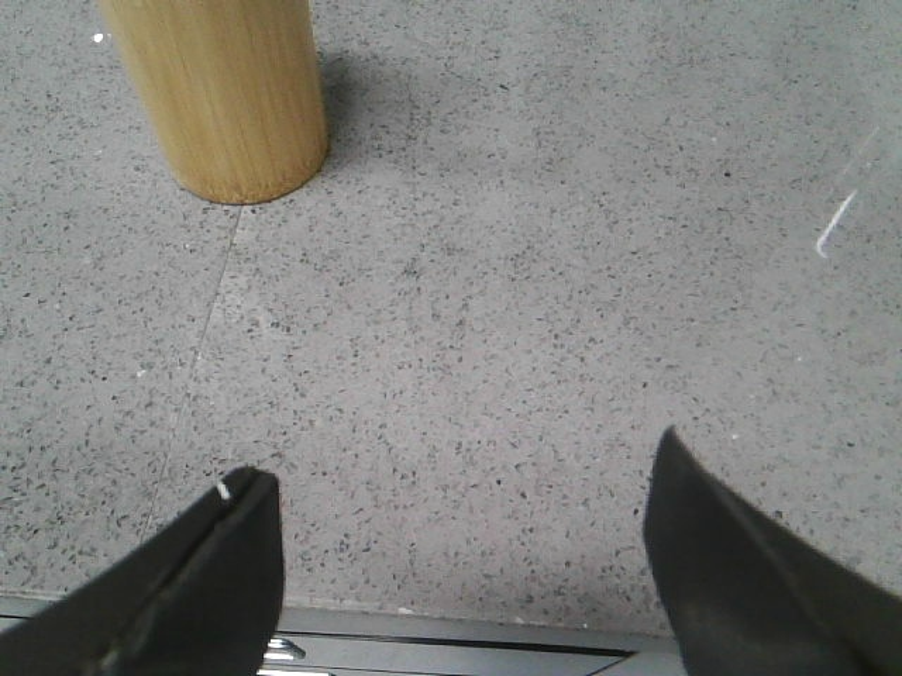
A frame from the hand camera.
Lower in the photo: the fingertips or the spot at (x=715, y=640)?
The spot at (x=715, y=640)

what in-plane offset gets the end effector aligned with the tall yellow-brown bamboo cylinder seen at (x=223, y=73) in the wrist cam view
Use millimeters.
Left 91 mm and up 66 mm

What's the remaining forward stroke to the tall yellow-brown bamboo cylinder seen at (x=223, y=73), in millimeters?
190 mm

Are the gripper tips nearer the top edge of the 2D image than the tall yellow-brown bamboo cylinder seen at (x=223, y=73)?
No

